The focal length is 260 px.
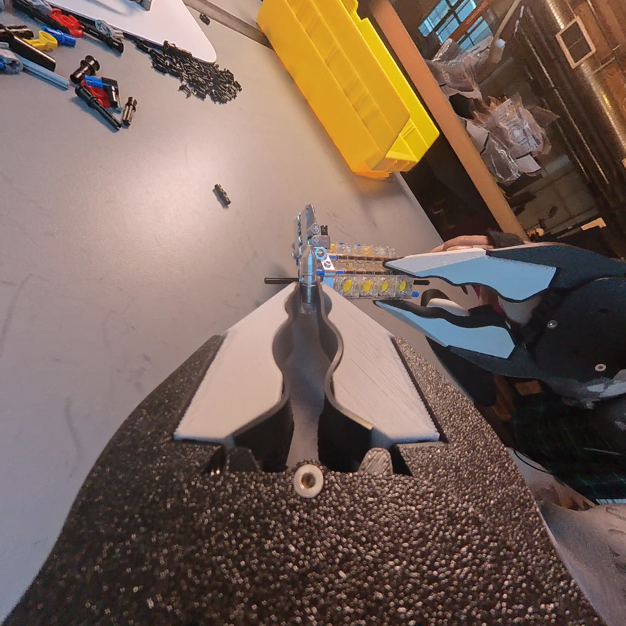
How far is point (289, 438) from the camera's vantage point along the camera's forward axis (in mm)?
157

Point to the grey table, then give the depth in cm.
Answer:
(116, 237), 14.0 cm

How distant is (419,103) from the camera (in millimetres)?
482

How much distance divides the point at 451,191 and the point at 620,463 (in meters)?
1.224

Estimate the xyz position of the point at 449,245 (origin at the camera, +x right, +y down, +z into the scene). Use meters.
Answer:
(0.111, -0.054, 0.214)

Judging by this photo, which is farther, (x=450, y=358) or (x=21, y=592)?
(x=450, y=358)

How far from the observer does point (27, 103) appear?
13.7cm

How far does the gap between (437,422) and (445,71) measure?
0.820m

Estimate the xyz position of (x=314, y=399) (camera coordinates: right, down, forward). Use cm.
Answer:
(0.1, 6.1, 18.4)

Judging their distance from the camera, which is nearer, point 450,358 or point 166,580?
point 166,580

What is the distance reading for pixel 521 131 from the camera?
55.0 cm

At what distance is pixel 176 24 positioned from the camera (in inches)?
9.71

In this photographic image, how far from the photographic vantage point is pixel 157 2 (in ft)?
0.787

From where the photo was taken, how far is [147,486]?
2.14 inches

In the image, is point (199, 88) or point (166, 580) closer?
point (166, 580)

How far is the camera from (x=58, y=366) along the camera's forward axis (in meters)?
0.105

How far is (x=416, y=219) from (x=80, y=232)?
1.837 feet

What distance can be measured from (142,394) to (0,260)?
0.252 feet
